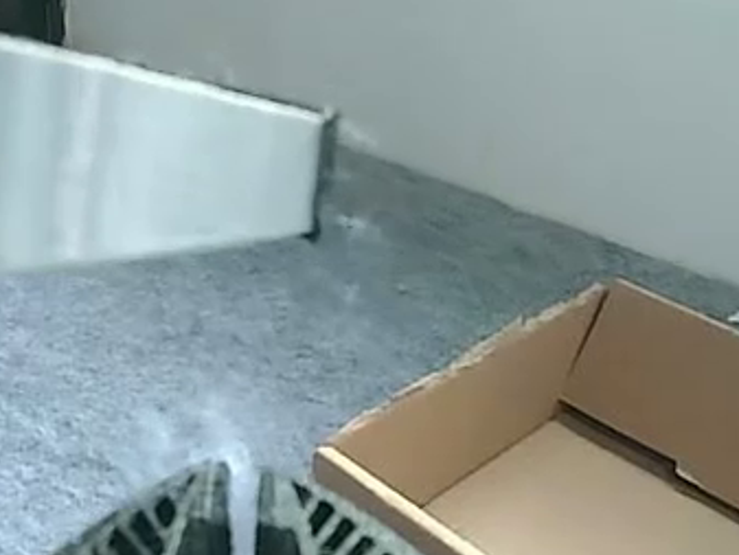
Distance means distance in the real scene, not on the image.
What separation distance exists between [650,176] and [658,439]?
0.611 ft

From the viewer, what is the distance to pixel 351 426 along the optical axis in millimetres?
275

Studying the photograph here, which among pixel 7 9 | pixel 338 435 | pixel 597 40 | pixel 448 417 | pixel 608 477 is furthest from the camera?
pixel 7 9

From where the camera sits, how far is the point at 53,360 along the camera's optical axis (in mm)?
386

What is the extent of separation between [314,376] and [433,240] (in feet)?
0.456

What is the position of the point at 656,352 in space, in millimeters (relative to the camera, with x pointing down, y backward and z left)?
(26, -349, -99)

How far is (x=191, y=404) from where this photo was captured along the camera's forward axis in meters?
0.368

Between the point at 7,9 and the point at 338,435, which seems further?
the point at 7,9

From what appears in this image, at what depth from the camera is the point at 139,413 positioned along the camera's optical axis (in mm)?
359

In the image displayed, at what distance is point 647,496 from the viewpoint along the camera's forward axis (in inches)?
13.26

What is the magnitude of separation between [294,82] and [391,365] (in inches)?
10.91

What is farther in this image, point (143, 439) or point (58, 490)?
point (143, 439)

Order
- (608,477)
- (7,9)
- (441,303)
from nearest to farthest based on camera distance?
(608,477)
(441,303)
(7,9)

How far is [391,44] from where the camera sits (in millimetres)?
567

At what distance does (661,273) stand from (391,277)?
0.134 m

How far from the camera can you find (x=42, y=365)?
1.253 feet

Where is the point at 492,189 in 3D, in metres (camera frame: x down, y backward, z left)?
(-0.049, -0.556, -0.068)

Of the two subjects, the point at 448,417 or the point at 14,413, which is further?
the point at 14,413

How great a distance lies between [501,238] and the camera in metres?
0.513

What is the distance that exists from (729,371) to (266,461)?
0.158 metres

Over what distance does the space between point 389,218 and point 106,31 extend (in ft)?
1.048

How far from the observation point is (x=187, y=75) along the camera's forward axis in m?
0.682

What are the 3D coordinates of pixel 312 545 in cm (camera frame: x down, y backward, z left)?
(2.9, -10.7, 0.6)
